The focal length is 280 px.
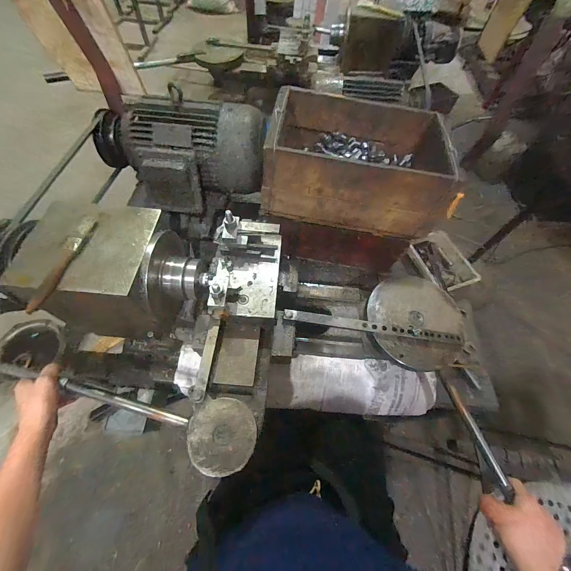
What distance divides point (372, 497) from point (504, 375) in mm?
1369

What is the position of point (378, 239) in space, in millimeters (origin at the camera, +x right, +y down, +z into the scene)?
(220, -108, 648)

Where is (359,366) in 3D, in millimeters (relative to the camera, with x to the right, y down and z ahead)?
(160, 174, 594)

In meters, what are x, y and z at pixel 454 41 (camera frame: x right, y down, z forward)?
(0.582, -0.841, 0.946)

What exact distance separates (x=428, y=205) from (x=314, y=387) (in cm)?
44.4

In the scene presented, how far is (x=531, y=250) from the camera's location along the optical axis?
1482 mm

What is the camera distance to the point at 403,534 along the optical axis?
1.08 metres

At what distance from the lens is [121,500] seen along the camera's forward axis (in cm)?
108.3

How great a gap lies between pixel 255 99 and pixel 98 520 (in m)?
1.74

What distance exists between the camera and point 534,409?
1413 millimetres

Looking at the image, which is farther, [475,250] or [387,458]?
[475,250]

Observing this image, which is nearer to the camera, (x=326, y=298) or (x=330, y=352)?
(x=330, y=352)

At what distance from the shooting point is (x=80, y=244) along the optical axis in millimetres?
395

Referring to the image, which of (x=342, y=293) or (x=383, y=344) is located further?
(x=342, y=293)

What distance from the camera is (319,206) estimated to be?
56.8cm

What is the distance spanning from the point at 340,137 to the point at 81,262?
0.57 m

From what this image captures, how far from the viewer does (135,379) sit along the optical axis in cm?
62.9

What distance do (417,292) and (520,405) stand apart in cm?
147.4

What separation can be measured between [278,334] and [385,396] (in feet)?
0.94

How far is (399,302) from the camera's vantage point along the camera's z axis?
0.56 m

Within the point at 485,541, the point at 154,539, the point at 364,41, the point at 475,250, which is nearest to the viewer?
the point at 485,541

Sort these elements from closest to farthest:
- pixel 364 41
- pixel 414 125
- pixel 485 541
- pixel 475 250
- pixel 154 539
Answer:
pixel 485 541 < pixel 414 125 < pixel 364 41 < pixel 154 539 < pixel 475 250

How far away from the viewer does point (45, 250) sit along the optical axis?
0.39 metres
